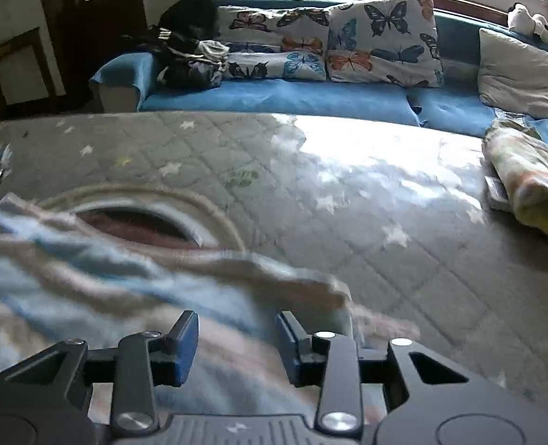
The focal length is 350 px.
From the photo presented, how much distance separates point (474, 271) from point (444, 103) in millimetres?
1353

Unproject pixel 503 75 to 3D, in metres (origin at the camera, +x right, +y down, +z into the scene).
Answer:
(1.196, -0.750, 1.397)

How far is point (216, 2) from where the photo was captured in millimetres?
1659

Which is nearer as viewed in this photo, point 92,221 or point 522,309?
point 522,309

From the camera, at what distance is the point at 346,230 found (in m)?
0.299

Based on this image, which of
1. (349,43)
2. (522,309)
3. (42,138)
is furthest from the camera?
(349,43)

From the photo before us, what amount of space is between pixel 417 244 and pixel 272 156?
189 mm

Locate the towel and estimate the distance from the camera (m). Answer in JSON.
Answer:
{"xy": [86, 285], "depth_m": 0.254}

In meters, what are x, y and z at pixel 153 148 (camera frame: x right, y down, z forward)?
(-0.151, -0.095, 0.419)

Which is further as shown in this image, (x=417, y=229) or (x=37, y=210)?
(x=37, y=210)

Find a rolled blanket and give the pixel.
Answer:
[542, 187]

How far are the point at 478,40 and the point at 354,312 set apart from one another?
1871 mm

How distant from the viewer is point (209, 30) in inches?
63.58

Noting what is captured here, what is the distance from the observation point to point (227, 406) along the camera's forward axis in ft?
0.561

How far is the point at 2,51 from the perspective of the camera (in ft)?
5.666

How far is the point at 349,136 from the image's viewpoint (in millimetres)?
424

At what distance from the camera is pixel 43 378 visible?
66 millimetres

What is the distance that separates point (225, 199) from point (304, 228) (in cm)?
8.3

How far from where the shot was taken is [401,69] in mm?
1484
